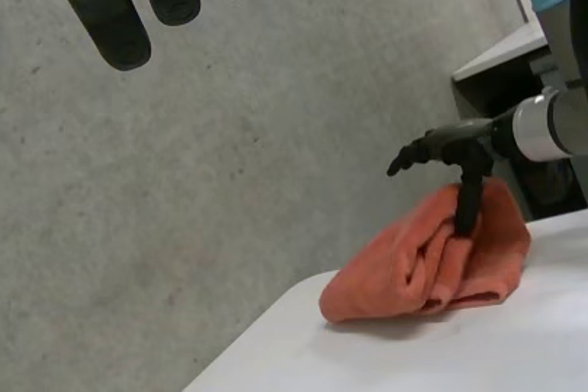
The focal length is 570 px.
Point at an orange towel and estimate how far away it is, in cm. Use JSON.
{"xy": [420, 269], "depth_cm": 57.2}
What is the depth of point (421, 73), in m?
1.593
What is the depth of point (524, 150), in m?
0.556
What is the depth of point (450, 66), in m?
1.774
